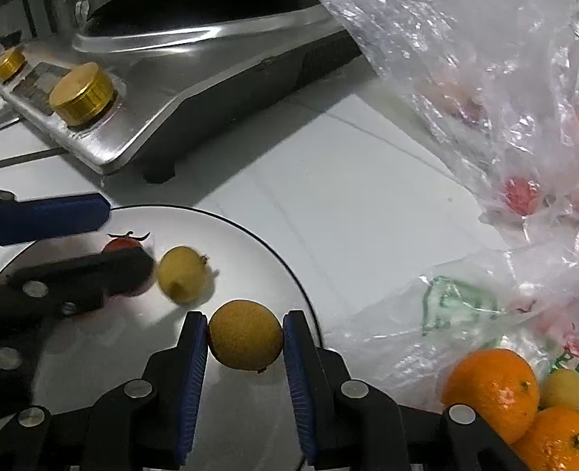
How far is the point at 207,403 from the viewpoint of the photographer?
13.9cm

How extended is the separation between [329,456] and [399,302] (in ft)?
0.384

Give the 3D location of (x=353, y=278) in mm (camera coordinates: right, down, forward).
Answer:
(35, 23, 194)

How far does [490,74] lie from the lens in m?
0.199

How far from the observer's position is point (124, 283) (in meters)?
0.119

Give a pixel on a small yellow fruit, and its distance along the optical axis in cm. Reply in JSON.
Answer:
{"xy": [180, 273], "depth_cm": 16.2}

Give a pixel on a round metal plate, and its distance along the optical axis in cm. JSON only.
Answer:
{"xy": [249, 458], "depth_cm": 12.1}

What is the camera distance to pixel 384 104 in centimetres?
33.2

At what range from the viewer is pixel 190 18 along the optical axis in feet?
0.809

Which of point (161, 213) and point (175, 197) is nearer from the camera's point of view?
point (161, 213)

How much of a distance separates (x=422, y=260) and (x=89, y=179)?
25.0cm

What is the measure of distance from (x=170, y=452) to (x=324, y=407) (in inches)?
1.45

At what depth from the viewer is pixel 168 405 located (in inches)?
2.92

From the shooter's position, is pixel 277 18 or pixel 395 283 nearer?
pixel 395 283

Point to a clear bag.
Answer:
(511, 38)

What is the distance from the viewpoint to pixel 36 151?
11.31 inches

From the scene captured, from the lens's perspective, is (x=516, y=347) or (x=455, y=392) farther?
(x=516, y=347)

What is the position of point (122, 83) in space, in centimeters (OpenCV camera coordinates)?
(-10.4, -9.7, 19.5)

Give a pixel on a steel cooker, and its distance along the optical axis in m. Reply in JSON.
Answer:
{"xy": [191, 79], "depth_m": 0.188}

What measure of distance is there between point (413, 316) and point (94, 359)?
0.516ft

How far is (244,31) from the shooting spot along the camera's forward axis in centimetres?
23.9
